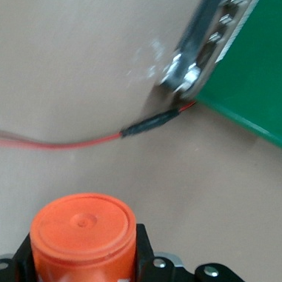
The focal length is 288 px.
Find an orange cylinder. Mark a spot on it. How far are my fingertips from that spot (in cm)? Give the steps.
Where the fingertips would meet: pixel (89, 239), depth ≈ 16.4 cm
Orange cylinder: pixel (83, 246), depth ≈ 11.1 cm
Ahead = object depth − fingertip depth = 11.1 − 16.4 = -5.3 cm
Right of the fingertips ≈ 0.1 cm
Down from the fingertips ≈ -1.7 cm
Straight-line distance = √(ahead² + right² + down²) = √((-5.3)² + 0.1² + (-1.7)²) = 5.6 cm
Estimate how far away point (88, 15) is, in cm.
25.8
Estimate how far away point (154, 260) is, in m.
0.12
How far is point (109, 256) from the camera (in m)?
0.11
